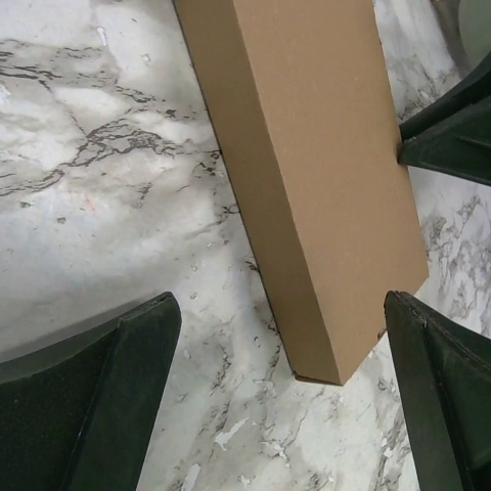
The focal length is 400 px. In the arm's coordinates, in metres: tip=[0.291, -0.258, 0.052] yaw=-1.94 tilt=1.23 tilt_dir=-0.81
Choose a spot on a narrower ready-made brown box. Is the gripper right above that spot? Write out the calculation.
Narrower ready-made brown box: pixel (292, 71)
Going straight down, the gripper lands at: (211, 302)
Gap right in the image ≈ 0.011 m
Gap up in the image ≈ 0.100 m
Image right, in the arm's axes = (cos(yaw), sin(yaw)) = (cos(-1.94), sin(-1.94)) = (-0.361, -0.933)
Image up, in the arm's axes = (-sin(yaw), cos(yaw)) = (0.933, -0.361)
Move = gap right × image right + gap up × image up = 0.011 × (-0.361, -0.933) + 0.100 × (0.933, -0.361) = (0.089, -0.046) m
Goal = tip + move = (0.291, -0.258) + (0.089, -0.046) = (0.380, -0.304) m
Distance to move = √(0.089² + (-0.046)²) = 0.100 m
Lined up (within 0.02 m)? 0.100 ≥ 0.02, so no
